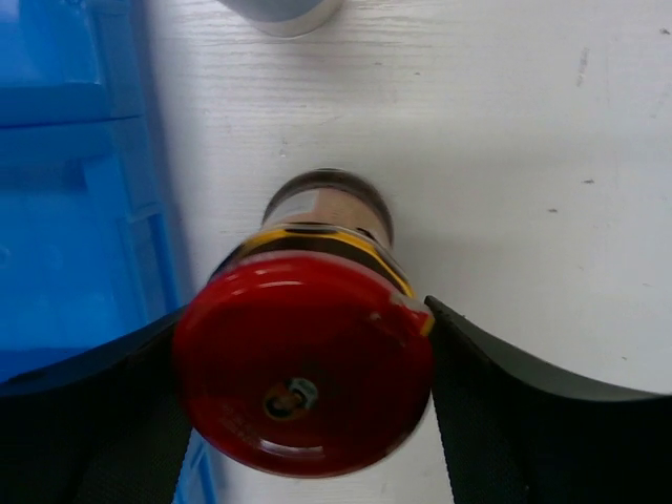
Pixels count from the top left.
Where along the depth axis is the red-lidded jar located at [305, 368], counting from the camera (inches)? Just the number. 3.9
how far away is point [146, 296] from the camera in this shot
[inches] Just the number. 7.4
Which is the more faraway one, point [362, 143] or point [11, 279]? point [11, 279]
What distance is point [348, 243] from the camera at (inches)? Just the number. 4.5
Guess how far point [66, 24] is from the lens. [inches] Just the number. 5.7
